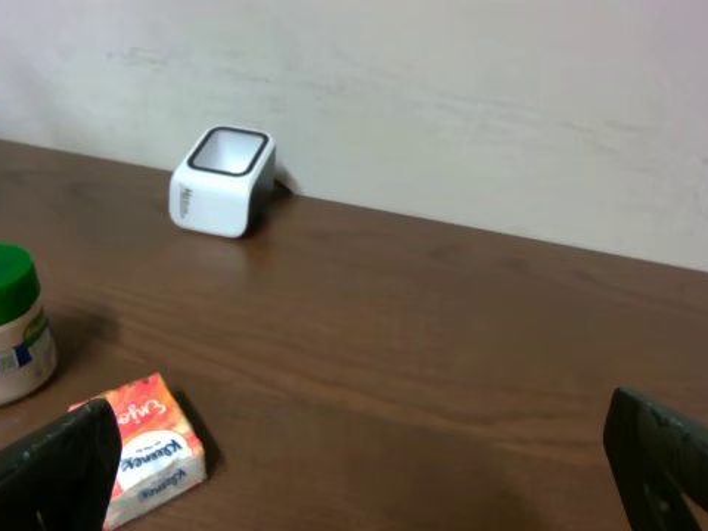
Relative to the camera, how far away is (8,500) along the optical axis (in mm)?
65

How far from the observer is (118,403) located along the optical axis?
26.5 cm

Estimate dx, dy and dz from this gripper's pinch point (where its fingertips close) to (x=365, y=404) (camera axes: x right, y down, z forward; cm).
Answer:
(0.7, 6.0, 23.1)

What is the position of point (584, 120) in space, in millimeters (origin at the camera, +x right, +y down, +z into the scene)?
(256, -161, 525)

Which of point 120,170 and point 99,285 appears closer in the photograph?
point 99,285

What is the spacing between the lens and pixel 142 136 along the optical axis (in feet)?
2.11

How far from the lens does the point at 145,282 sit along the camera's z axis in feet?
1.38

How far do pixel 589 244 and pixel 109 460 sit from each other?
1.982 feet

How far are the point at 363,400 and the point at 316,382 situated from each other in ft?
0.12

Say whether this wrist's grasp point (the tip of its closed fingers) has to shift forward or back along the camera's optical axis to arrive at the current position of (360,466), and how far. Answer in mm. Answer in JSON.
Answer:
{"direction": "forward", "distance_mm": 187}

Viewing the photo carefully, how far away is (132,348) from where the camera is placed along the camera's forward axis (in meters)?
0.35

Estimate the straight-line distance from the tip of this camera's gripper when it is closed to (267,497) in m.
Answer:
0.19

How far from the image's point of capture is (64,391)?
306 millimetres

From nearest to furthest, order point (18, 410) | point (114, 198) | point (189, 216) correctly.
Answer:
1. point (18, 410)
2. point (189, 216)
3. point (114, 198)

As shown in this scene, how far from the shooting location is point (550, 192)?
1.868 feet

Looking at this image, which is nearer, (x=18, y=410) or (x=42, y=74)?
(x=18, y=410)

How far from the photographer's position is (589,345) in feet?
1.36

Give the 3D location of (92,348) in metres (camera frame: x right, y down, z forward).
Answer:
(-0.187, 0.060, 0.342)

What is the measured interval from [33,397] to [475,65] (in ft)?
1.65

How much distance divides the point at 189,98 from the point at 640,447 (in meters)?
0.63

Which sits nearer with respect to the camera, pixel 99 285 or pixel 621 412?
pixel 621 412

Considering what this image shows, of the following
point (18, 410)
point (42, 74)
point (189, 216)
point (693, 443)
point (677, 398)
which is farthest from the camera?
point (42, 74)

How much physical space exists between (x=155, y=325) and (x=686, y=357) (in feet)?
1.48

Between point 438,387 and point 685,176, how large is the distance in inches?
15.99

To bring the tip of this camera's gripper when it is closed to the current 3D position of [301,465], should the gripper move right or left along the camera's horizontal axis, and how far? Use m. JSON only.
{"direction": "left", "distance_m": 0.031}

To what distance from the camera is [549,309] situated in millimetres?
460

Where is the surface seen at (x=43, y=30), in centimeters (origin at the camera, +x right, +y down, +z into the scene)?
(-39.5, -30.0, 60.3)
